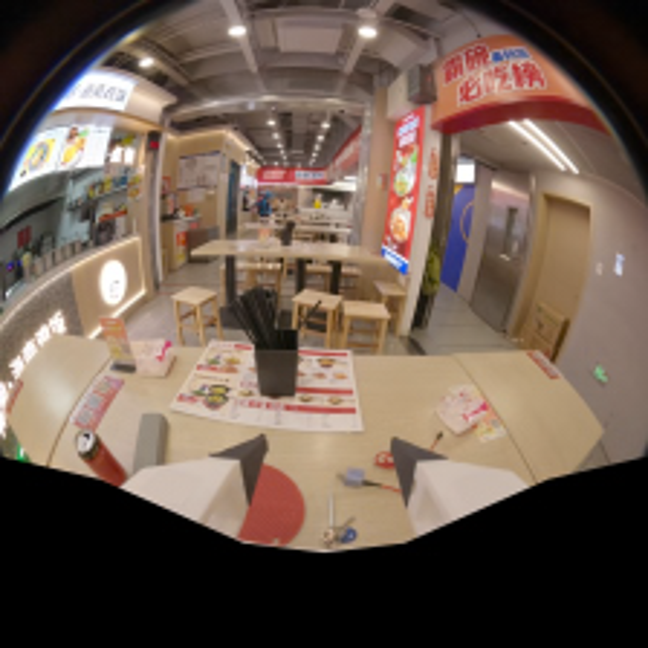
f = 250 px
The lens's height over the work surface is 15.7 inches.
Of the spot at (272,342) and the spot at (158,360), the spot at (158,360) is lower.
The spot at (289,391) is 0.8 inches above the work surface.
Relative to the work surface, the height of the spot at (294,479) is 0.0 inches.
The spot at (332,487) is 0.0 inches above the work surface.
